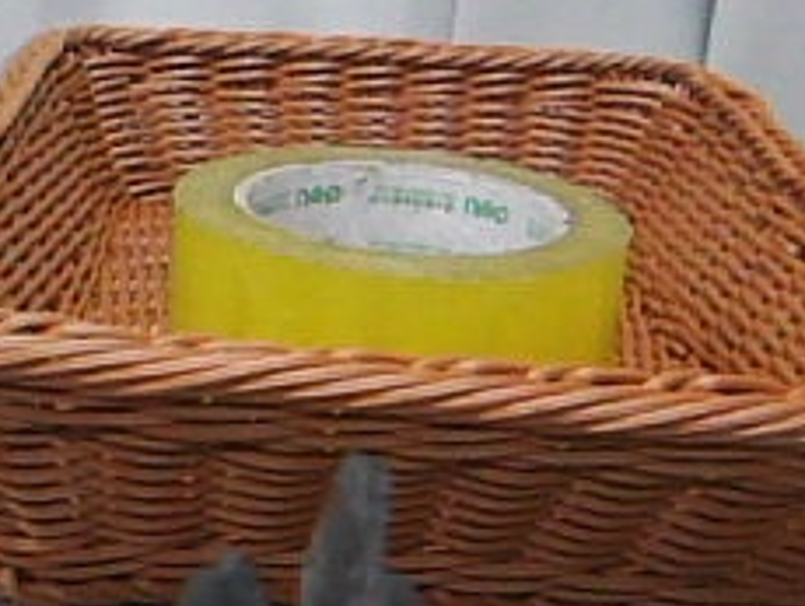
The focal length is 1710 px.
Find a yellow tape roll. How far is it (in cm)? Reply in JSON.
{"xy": [495, 285], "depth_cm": 36.7}
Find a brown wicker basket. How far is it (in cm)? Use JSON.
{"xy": [789, 443], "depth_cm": 30.1}
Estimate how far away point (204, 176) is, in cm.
42.9
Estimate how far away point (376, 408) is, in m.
0.298
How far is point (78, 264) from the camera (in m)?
0.513
